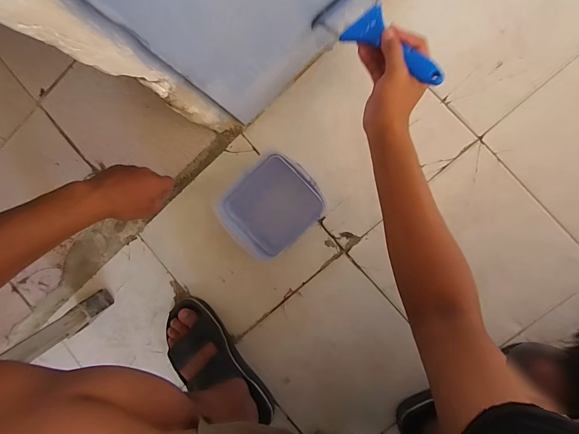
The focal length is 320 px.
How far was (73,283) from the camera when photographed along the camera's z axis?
0.70 meters

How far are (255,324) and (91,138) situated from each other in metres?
0.51

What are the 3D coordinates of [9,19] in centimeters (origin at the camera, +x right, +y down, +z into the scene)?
(-18.6, -13.1, 20.2)

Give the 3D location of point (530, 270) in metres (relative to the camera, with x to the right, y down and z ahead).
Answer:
(0.418, 0.092, 0.587)

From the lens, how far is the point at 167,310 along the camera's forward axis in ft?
2.19

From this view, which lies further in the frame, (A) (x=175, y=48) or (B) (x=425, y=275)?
(B) (x=425, y=275)

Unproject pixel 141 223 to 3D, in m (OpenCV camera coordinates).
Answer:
(-0.309, 0.013, 0.663)

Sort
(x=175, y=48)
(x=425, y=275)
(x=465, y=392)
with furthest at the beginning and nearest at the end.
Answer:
(x=425, y=275)
(x=465, y=392)
(x=175, y=48)

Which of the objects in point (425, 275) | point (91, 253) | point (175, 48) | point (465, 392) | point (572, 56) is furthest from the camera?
point (91, 253)

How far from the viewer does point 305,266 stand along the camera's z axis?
24.51 inches

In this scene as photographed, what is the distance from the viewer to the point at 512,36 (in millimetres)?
554

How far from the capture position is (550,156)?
567 mm

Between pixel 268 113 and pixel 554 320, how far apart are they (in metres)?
0.62

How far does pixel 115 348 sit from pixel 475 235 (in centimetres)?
74.7

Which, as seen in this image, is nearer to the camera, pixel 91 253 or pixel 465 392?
pixel 465 392

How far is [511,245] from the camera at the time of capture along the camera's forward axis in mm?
587

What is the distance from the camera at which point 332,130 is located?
60.7 centimetres

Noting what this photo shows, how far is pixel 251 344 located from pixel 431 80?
53.8 cm

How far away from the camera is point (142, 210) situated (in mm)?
463

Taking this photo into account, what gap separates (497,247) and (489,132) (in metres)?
0.20

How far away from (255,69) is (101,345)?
64.6 centimetres

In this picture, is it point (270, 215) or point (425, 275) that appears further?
point (270, 215)

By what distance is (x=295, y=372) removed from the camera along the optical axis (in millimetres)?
630
